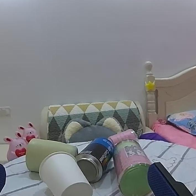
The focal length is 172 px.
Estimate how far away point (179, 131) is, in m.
1.03
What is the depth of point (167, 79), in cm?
125.4
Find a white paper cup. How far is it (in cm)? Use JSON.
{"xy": [66, 183], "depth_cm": 22.7}
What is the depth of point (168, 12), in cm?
119.0
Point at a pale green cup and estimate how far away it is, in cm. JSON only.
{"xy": [38, 151], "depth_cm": 36.0}
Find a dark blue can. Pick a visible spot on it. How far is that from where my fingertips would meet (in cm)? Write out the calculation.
Where the fingertips would meet: pixel (75, 158), depth ≈ 13.1 cm
Dark blue can: pixel (97, 159), depth ≈ 30.9 cm
Forward = object depth - fingertip depth = 30.9 - 13.1 = 17.8 cm
Right of the fingertips ≈ 3.9 cm
Down from the fingertips ≈ 5.0 cm
Total distance = sqrt(forward^2 + right^2 + down^2) = sqrt(17.8^2 + 3.9^2 + 5.0^2) = 18.9 cm
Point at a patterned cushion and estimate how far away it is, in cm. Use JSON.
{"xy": [93, 117], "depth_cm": 118.5}
